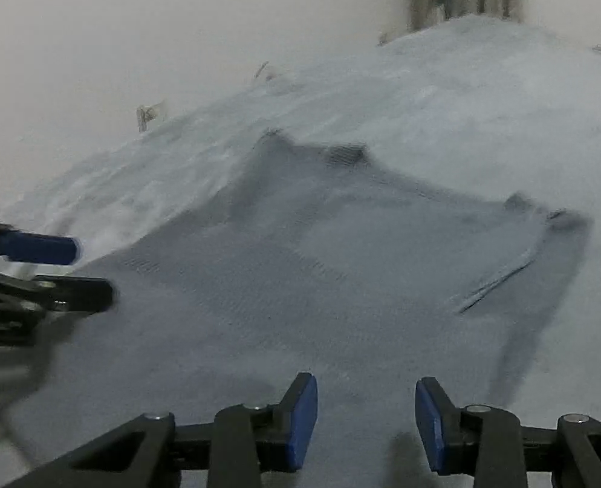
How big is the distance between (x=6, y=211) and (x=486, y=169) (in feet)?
1.48

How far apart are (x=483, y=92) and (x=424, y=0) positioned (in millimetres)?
1613

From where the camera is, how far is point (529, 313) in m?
0.23

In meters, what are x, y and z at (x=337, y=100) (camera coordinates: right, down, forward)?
(0.043, -0.180, 0.556)

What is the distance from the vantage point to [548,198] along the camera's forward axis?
342 millimetres

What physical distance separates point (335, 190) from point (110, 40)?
1.00 meters

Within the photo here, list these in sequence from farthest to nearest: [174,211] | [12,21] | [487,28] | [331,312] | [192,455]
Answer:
[487,28], [12,21], [174,211], [331,312], [192,455]

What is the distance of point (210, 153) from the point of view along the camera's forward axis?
1.454 ft

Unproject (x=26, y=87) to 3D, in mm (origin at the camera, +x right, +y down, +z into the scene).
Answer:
(-665, -382, 914)

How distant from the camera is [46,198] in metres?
0.39

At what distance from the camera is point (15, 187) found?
974 mm

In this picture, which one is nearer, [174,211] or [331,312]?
[331,312]

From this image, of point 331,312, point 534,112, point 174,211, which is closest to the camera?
point 331,312

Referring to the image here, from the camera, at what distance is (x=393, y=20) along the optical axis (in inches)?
74.56

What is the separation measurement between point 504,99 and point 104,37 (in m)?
0.97

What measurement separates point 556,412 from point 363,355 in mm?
96

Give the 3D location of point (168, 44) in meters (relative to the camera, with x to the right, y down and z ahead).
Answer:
(-0.386, -0.568, 1.190)

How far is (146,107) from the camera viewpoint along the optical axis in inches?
47.46

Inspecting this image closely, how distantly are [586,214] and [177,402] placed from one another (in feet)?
1.07

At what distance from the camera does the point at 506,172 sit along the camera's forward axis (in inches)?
14.97

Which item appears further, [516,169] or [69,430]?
[516,169]

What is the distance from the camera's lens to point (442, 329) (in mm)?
223
